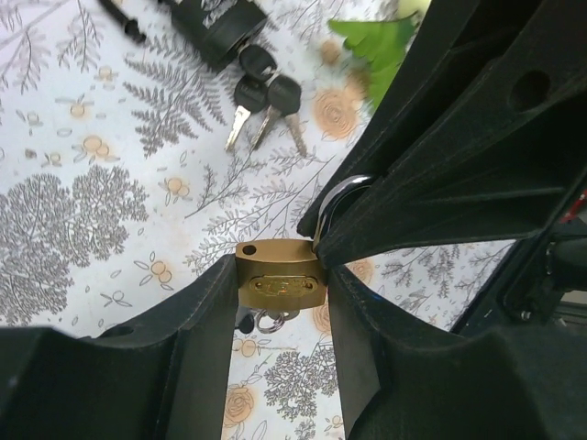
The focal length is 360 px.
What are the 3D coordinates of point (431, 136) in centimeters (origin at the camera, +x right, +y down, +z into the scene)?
(4.0, -2.4, 10.0)

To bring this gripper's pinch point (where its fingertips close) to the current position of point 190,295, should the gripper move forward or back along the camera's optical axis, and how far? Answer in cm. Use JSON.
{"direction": "back", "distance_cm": 5.3}

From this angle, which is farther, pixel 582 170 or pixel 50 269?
pixel 50 269

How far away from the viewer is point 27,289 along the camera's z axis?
8.80 inches

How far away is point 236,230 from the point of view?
277 mm

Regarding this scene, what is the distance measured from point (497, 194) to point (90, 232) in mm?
236

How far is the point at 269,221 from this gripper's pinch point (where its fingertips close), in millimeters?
141

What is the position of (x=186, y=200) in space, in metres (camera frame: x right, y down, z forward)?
(-0.073, -0.017, 0.265)

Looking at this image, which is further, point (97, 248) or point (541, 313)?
point (541, 313)

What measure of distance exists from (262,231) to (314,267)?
0.154 m

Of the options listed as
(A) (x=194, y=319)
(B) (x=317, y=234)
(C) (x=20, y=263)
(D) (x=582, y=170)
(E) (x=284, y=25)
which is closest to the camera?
(A) (x=194, y=319)

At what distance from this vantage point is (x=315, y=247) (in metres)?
0.134

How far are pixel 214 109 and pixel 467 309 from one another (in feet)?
1.021

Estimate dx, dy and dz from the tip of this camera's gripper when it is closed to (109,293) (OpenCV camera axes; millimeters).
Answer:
(-118, 30, 92)

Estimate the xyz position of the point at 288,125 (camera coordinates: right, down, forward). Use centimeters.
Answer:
(0.2, -8.2, 29.9)

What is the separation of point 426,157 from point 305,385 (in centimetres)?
6.8

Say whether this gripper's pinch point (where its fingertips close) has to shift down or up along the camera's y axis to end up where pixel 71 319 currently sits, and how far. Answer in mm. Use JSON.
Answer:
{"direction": "down", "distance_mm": 45}

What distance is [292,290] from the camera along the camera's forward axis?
14.1 centimetres

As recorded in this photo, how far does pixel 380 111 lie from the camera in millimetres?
117

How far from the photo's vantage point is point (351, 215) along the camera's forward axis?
11.9 centimetres

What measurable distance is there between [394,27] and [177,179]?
22.9 centimetres

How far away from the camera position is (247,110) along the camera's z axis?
0.932 feet

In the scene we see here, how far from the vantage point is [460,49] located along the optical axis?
0.100 metres

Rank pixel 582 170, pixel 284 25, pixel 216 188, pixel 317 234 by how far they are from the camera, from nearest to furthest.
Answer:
1. pixel 582 170
2. pixel 317 234
3. pixel 216 188
4. pixel 284 25

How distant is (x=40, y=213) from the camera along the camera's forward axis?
0.229 m

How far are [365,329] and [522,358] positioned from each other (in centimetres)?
4.8

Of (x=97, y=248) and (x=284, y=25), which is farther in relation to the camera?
(x=284, y=25)
